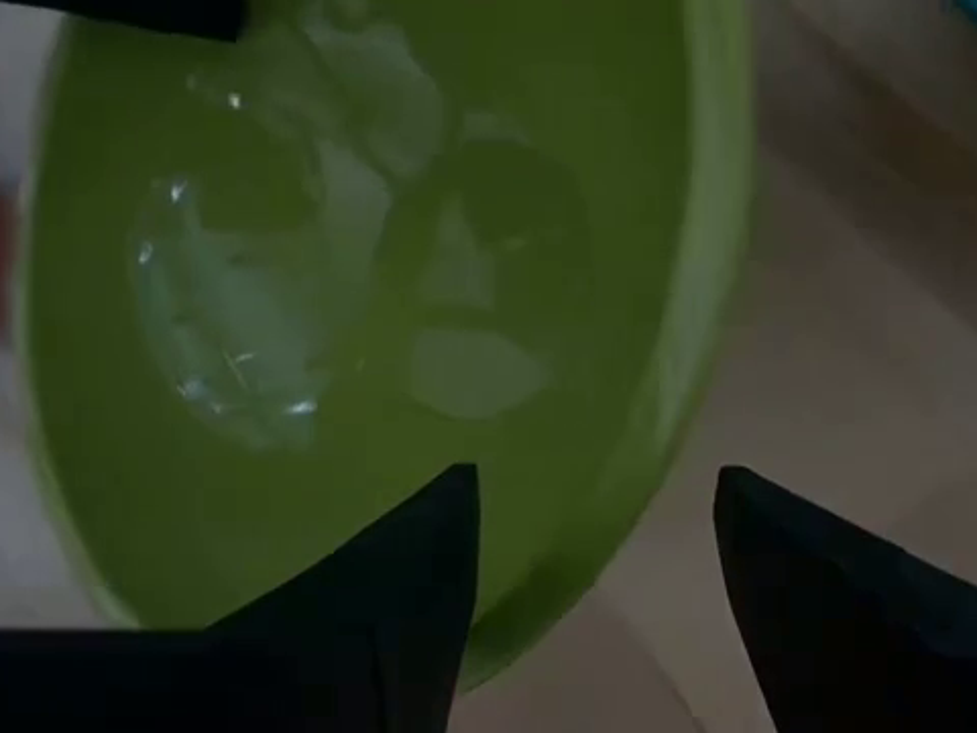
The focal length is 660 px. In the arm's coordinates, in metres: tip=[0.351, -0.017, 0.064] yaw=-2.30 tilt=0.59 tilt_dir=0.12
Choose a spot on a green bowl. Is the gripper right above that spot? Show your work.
Green bowl: pixel (387, 212)
Where the gripper would land: (595, 481)
Error right in the image ≈ -0.074 m
Error up in the image ≈ 0.061 m
Image right, in the arm's axes = (cos(yaw), sin(yaw)) = (cos(-2.30), sin(-2.30)) = (-0.666, -0.746)
Image up, in the arm's axes = (-sin(yaw), cos(yaw)) = (0.746, -0.666)
Move = error right · image right + error up · image up = -0.074 · (-0.666, -0.746) + 0.061 · (0.746, -0.666) = (0.095, 0.015) m
Goal = tip + move = (0.351, -0.017) + (0.095, 0.015) = (0.446, -0.002) m
Length of the move = √(0.095² + 0.015²) = 0.096 m
Lined up (within 0.02 m)? 0.096 ≥ 0.02, so no
